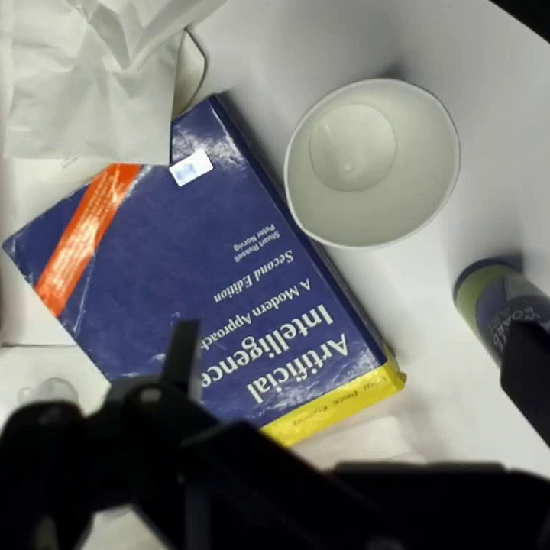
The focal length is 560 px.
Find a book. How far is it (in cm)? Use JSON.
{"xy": [180, 252], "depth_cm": 38.2}
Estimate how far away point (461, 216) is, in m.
0.404
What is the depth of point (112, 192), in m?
0.373
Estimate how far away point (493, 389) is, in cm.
44.5
